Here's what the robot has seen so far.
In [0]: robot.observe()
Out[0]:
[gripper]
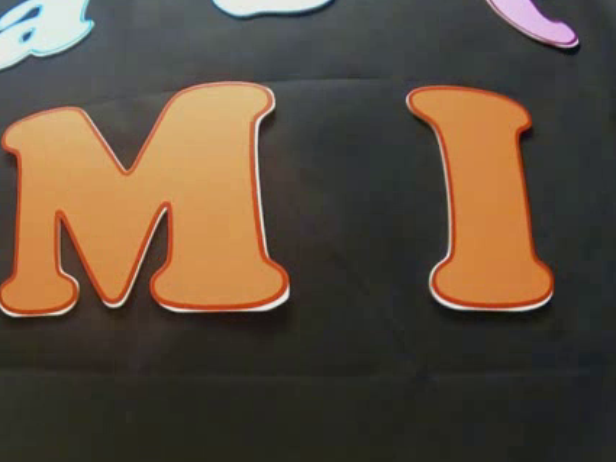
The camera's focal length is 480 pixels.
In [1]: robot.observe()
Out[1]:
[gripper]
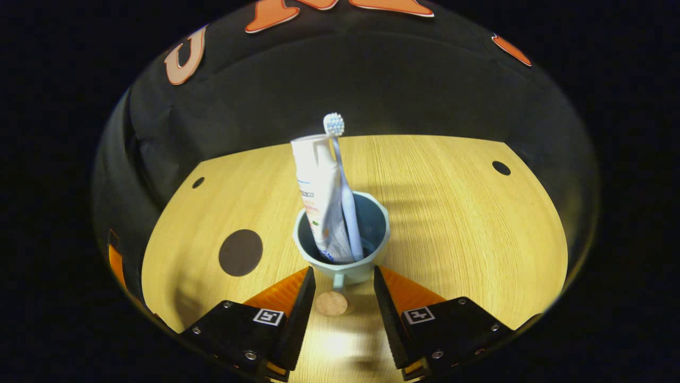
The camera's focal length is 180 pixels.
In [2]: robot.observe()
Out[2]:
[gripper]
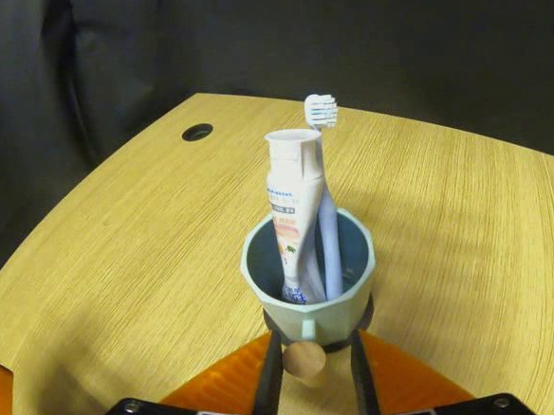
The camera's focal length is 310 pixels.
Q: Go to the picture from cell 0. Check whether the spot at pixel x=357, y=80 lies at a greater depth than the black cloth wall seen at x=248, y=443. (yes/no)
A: Yes
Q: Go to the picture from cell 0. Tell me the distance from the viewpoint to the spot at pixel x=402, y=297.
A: 517 mm
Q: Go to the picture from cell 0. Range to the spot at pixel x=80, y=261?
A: 526 mm
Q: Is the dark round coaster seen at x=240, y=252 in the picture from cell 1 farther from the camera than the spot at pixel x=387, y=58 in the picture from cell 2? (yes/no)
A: No
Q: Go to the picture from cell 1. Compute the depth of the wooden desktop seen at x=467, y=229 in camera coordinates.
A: 204 mm
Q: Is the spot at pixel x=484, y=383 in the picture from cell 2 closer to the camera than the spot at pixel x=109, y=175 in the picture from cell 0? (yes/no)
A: Yes
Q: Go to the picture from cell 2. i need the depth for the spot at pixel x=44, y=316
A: 259 mm
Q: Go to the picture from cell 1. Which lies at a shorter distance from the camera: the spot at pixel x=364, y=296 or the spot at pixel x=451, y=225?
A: The spot at pixel x=364, y=296
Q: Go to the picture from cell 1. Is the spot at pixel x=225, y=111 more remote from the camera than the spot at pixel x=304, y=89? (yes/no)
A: Yes
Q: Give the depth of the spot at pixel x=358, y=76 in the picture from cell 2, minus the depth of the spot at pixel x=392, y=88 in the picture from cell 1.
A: 110 mm
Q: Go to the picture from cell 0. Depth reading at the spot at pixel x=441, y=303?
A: 517 mm
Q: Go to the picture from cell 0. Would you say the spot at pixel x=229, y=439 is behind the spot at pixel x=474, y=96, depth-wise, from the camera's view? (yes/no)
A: No
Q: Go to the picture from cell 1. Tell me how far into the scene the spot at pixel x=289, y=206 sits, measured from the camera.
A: 289 mm
